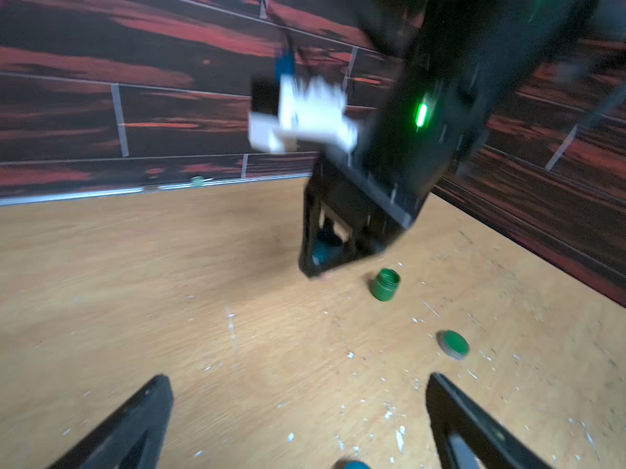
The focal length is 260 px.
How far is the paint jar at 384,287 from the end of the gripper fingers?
29.1 cm.
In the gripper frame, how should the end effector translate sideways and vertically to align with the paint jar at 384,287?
12.4 cm right and 13.1 cm down.
